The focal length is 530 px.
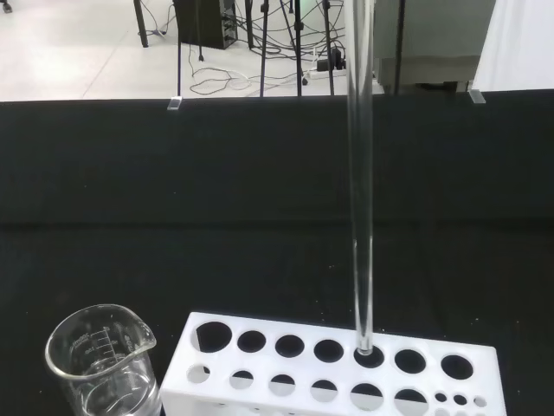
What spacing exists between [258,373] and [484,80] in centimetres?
138.3

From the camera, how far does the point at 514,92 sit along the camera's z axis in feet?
2.887

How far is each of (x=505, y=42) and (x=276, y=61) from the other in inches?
57.65

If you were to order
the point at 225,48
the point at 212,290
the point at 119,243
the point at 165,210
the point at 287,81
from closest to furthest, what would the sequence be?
1. the point at 212,290
2. the point at 119,243
3. the point at 165,210
4. the point at 287,81
5. the point at 225,48

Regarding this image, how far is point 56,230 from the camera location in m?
0.637

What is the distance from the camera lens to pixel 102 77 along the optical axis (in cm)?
261.7

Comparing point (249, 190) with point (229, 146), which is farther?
point (229, 146)

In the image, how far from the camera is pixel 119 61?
9.061ft

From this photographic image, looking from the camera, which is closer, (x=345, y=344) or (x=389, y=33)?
(x=345, y=344)

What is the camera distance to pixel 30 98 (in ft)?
8.044

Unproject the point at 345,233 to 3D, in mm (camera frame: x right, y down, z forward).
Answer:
(77, 29, 615)

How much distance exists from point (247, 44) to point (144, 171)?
2296 millimetres

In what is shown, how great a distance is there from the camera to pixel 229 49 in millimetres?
2816

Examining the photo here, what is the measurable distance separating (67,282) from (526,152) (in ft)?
2.017

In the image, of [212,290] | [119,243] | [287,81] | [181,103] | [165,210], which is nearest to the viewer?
[212,290]

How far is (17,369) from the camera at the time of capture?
48.4 cm

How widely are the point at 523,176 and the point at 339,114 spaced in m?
0.285

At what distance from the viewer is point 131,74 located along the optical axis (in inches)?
103.68

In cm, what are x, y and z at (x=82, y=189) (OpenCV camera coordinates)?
(-25.9, -2.6, 70.1)

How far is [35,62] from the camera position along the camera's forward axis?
2.764 m

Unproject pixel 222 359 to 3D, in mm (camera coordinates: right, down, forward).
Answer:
(-41, 108, 382)

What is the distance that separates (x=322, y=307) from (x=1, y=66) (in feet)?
9.139

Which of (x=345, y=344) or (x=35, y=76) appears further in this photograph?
(x=35, y=76)
